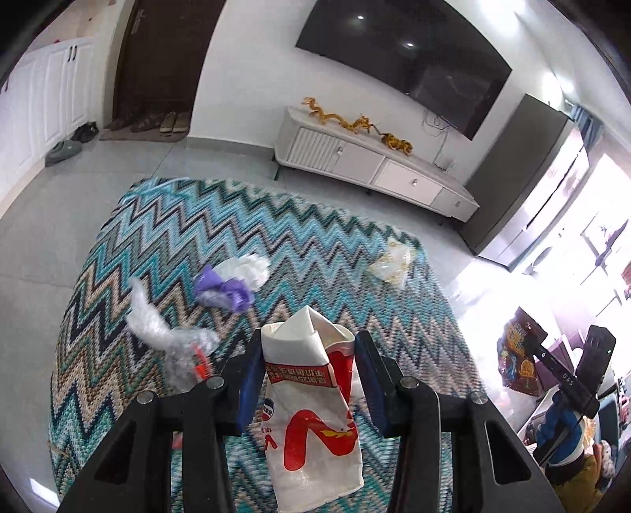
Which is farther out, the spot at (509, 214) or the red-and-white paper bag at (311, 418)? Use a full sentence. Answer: Of the spot at (509, 214) and the red-and-white paper bag at (311, 418), the more distant from the viewpoint is the spot at (509, 214).
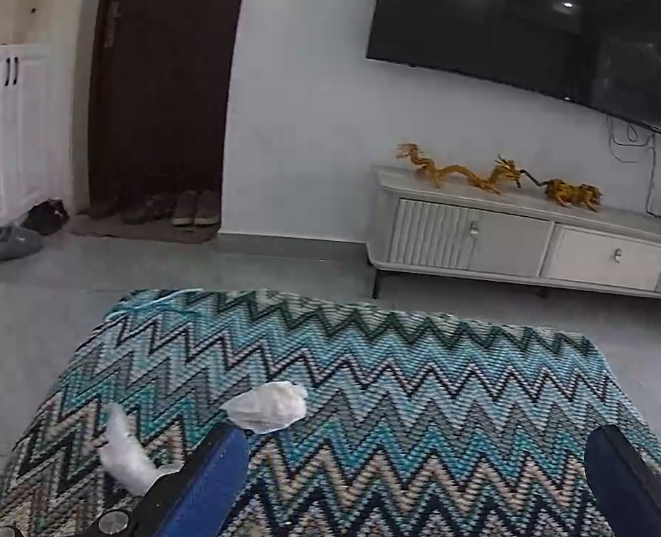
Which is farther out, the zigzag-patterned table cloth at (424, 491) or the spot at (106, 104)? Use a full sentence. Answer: Of the zigzag-patterned table cloth at (424, 491) and the spot at (106, 104), the more distant from the viewpoint is the spot at (106, 104).
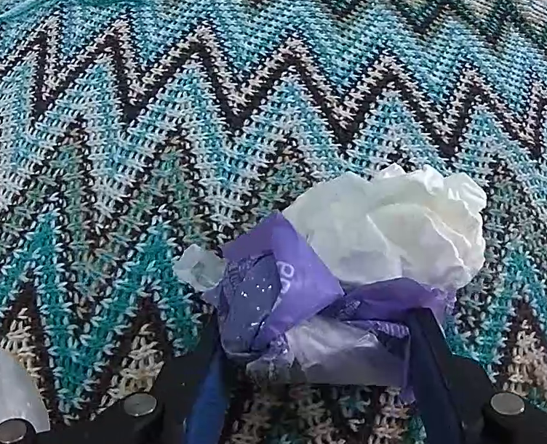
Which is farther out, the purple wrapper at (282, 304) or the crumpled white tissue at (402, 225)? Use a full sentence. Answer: Of the purple wrapper at (282, 304) and the crumpled white tissue at (402, 225), the more distant from the viewpoint is the crumpled white tissue.
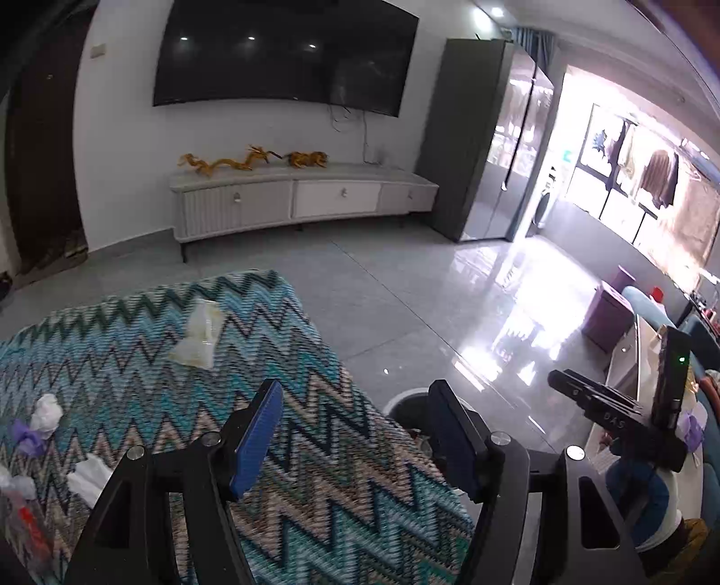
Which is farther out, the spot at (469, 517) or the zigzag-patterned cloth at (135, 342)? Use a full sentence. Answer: Of the spot at (469, 517) and the zigzag-patterned cloth at (135, 342), the more distant from the viewpoint is the zigzag-patterned cloth at (135, 342).
